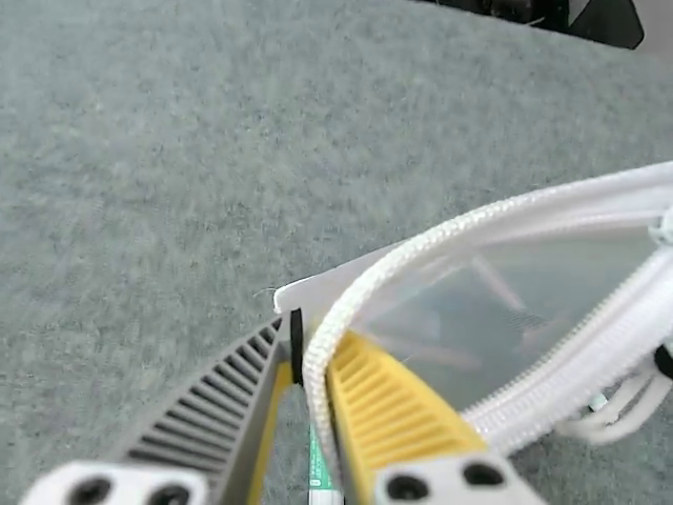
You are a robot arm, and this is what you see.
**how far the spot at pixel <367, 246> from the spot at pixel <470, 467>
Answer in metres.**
0.273 m

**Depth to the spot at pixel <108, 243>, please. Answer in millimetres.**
319 mm

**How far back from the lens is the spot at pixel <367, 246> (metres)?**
0.347 m

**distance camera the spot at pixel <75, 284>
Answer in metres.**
0.305 m

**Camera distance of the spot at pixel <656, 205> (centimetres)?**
12.9 cm

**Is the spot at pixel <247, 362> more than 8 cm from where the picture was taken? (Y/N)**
Y

